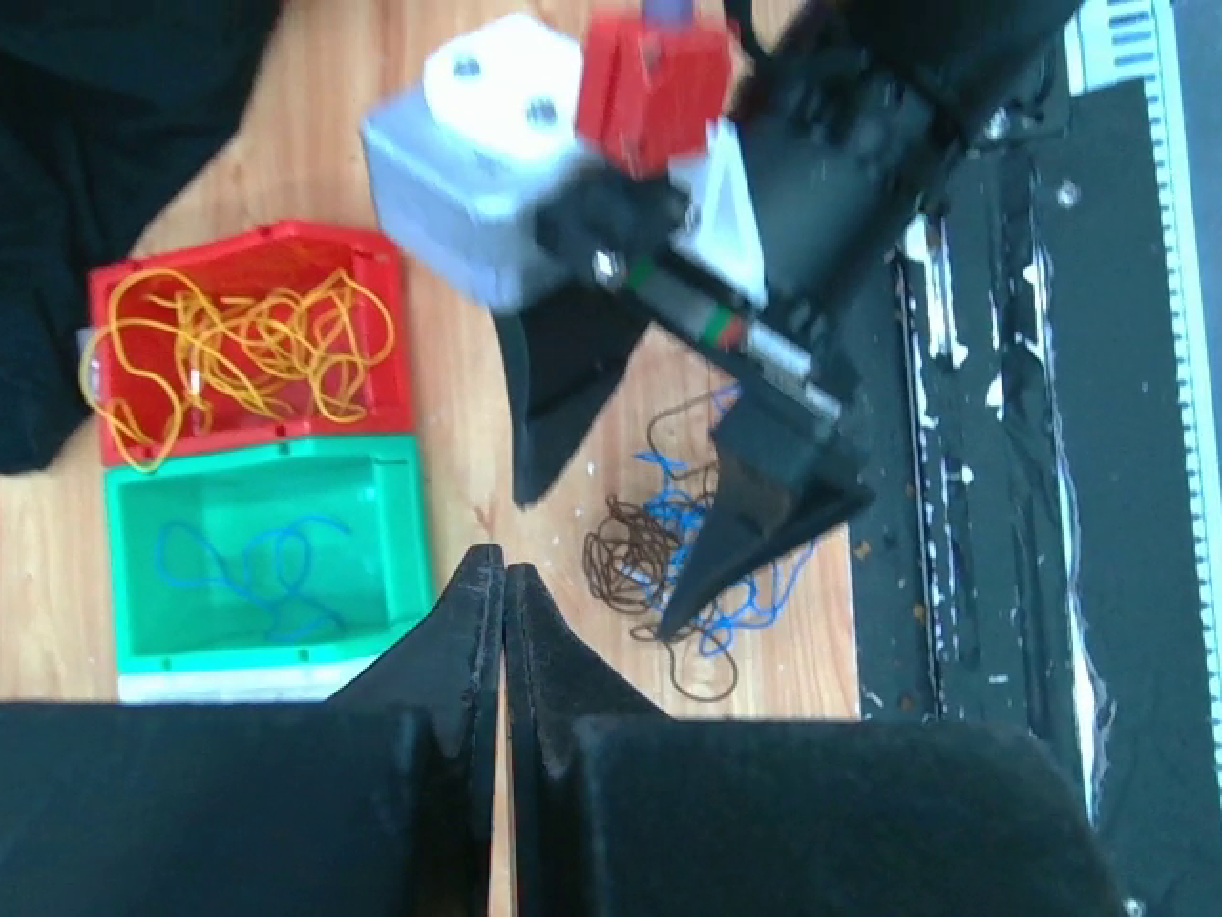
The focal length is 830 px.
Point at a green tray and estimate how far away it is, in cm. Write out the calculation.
Pixel: (270, 549)
Opposite edges: (111, 567), (425, 541)
Apparent span = sqrt((425 - 111)^2 + (567 - 541)^2) = 315 px
Real span ≈ 18.4 cm
Depth = focal length * real span / apparent span = 830 * 18.4 / 315 = 48.5 cm
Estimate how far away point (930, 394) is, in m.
0.431
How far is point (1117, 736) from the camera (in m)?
0.398
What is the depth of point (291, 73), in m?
0.548
